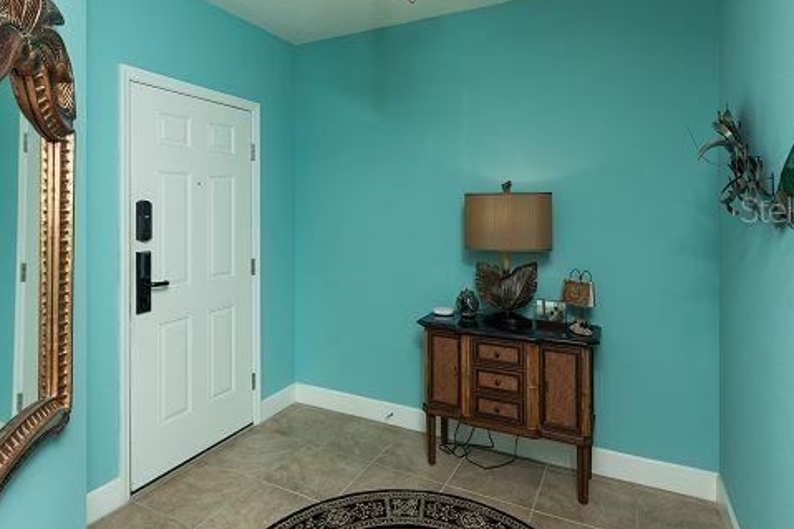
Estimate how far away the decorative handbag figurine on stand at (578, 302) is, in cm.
257.6
